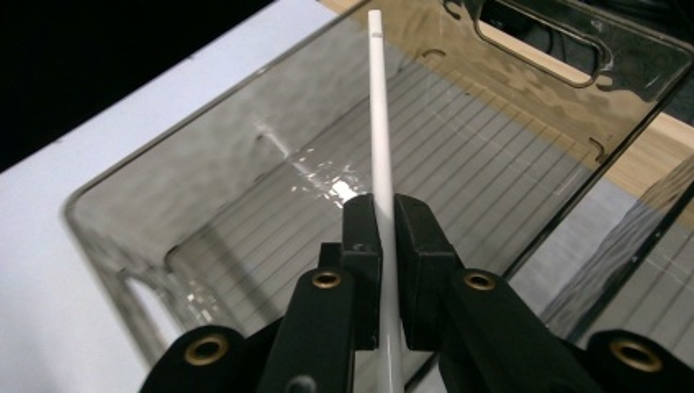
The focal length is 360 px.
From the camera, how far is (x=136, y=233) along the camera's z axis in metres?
0.19

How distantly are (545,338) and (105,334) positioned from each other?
0.23 meters

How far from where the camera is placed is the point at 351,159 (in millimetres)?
242

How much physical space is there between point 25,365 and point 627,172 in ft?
1.22

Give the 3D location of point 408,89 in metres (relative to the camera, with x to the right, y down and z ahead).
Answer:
(0.046, -0.080, 0.265)

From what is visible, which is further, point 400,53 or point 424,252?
point 400,53

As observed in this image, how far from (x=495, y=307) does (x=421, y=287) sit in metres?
0.02

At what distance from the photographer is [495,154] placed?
233 millimetres

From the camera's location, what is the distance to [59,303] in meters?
0.22

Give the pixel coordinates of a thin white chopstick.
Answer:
(378, 107)

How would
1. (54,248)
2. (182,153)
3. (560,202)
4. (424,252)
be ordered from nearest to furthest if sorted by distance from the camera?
(424,252)
(182,153)
(560,202)
(54,248)

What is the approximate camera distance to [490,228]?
210mm

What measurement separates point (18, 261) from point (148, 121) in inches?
5.02

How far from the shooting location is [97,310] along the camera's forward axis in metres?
0.21

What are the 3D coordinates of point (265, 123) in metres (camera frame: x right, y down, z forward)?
(-0.049, -0.044, 0.214)

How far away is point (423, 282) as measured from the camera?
7.3 centimetres

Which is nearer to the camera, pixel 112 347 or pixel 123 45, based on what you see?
pixel 112 347

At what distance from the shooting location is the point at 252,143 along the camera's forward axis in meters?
0.22
